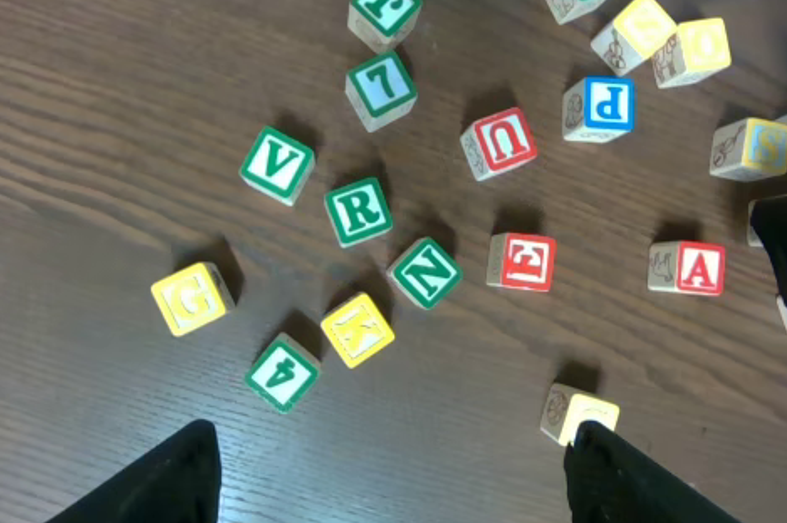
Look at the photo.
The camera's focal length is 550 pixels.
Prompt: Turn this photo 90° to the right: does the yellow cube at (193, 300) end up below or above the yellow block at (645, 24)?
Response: above

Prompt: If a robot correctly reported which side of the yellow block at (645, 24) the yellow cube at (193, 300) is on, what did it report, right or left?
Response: left

